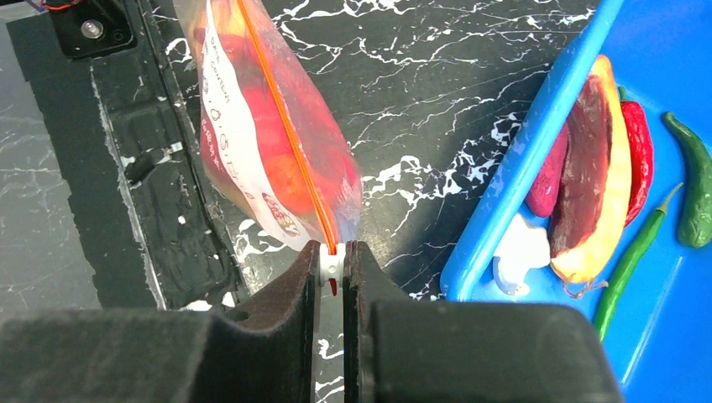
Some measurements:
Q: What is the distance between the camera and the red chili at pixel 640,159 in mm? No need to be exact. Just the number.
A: 398
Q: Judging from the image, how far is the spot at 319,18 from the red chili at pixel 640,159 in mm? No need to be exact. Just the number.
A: 388
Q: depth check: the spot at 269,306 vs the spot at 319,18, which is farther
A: spot at 319,18
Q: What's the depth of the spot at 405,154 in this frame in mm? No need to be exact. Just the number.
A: 398
